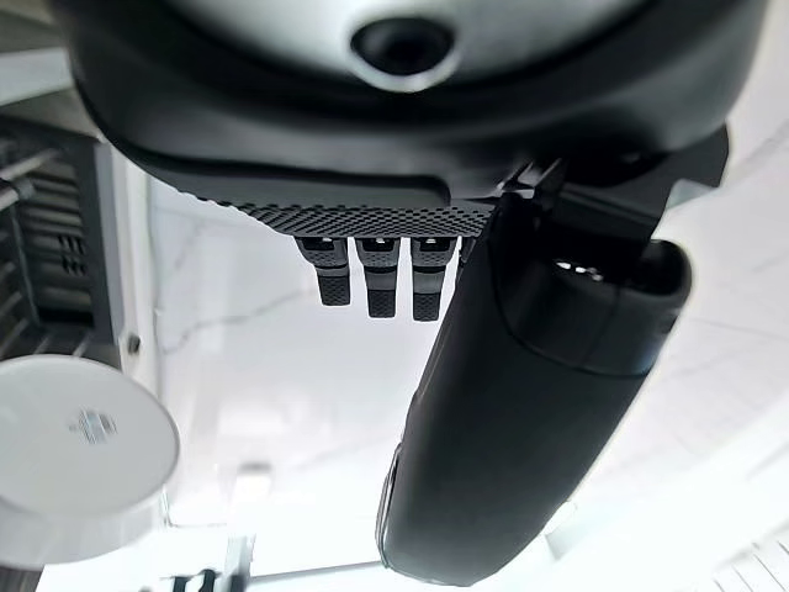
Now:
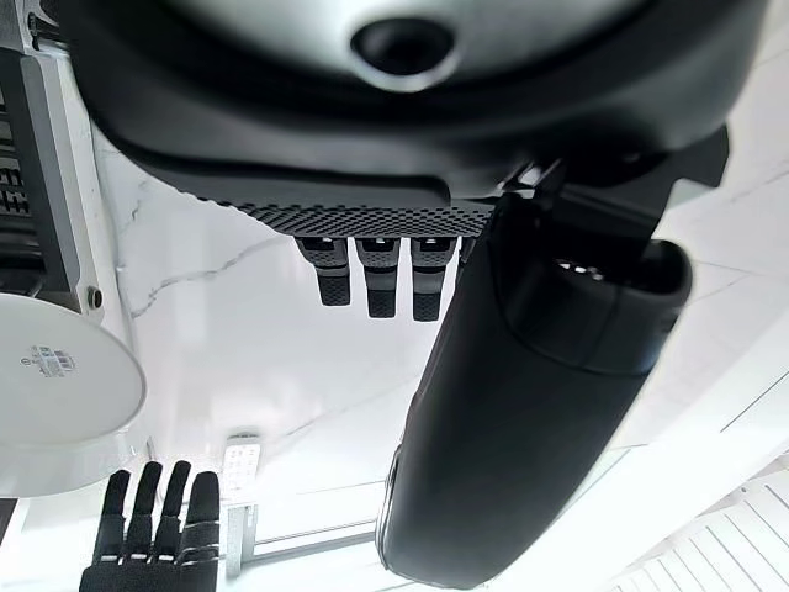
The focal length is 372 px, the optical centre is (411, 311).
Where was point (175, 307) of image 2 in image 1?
[204, 347]
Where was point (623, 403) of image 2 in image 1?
on the gripper
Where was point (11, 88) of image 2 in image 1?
[81, 166]
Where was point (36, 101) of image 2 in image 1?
[103, 179]
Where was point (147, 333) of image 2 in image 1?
[175, 370]
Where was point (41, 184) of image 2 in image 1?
[100, 250]
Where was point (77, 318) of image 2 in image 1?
[121, 379]
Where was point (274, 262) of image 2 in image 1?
[301, 309]
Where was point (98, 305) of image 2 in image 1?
[135, 351]
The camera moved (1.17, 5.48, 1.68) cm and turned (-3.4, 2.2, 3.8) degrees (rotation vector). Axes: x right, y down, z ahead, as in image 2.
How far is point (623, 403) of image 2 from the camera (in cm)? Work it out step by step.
Same point in image 1: it moves with the camera, so can't triangulate
Depth ≈ 7.1 cm
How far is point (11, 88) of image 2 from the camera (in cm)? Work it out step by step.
Same point in image 1: (81, 166)
Lens distortion: too large to triangulate
Depth ≈ 29.6 cm
